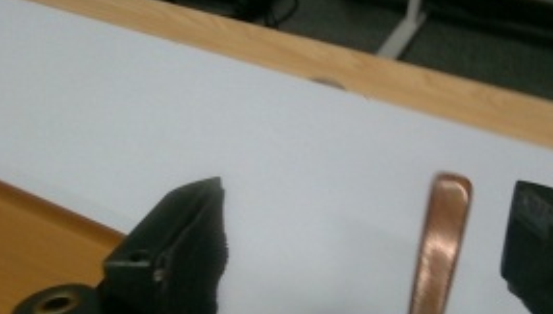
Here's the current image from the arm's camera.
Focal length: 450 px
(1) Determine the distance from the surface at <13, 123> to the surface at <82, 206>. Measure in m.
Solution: 0.12
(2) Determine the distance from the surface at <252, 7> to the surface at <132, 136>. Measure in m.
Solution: 1.56
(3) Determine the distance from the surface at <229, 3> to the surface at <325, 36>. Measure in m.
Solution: 0.39
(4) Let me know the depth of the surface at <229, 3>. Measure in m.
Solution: 1.79
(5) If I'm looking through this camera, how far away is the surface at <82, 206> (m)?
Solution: 0.31
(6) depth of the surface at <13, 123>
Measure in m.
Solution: 0.38
